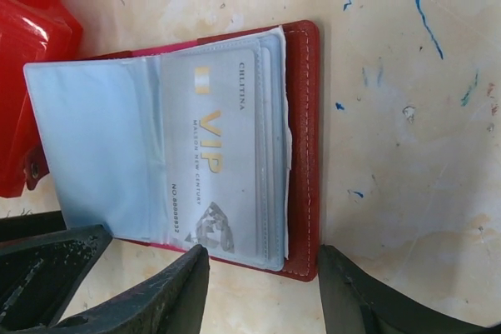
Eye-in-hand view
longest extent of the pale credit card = 9.0 centimetres.
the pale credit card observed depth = 15.1 centimetres.
